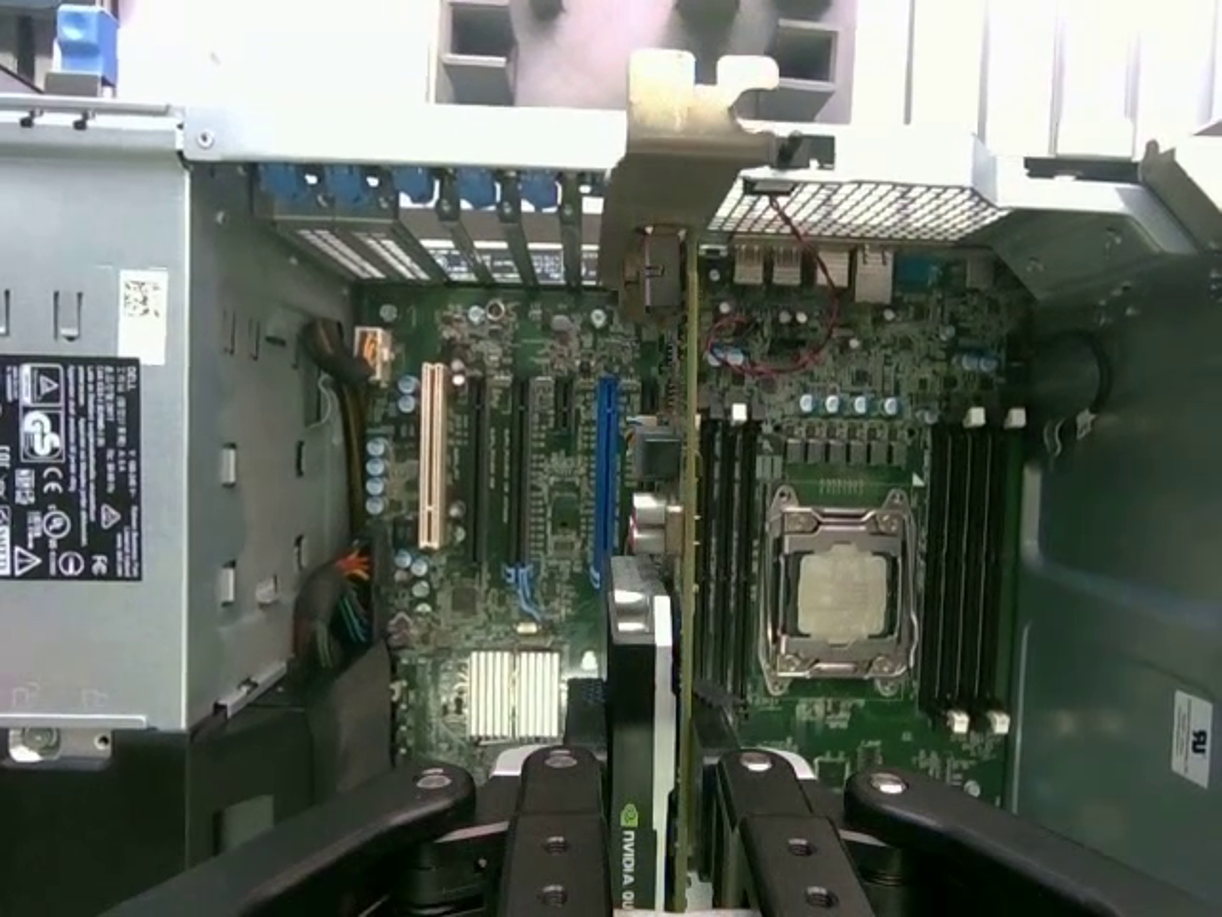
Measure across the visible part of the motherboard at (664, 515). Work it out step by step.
True span ≈ 31.4 cm
Endpoints: (368, 505), (1013, 527)
Span in pixels = √((1013 − 368)² + (527 − 505)²) = 645 px
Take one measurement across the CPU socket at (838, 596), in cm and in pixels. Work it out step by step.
True span ≈ 8.2 cm
Endpoints: (836, 677), (841, 509)
Span in pixels = √((841 − 836)² + (677 − 509)²) = 168 px
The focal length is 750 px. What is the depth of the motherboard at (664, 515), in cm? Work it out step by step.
Depth = focal length × true span / span in pixels = 750 × 31.4 / 645 = 36.5 cm
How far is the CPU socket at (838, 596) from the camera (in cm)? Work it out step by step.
Depth = focal length × true span / span in pixels = 750 × 8.2 / 168 = 36.6 cm
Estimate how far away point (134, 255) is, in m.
0.21
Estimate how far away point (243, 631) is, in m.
0.25
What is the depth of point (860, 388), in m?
0.37
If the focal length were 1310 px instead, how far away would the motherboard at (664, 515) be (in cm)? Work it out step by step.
Depth = focal length × true span / span in pixels = 1310 × 31.4 / 645 = 63.8 cm
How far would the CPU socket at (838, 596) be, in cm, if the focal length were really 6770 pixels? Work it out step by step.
Depth = focal length × true span / span in pixels = 6770 × 8.2 / 168 = 330.4 cm
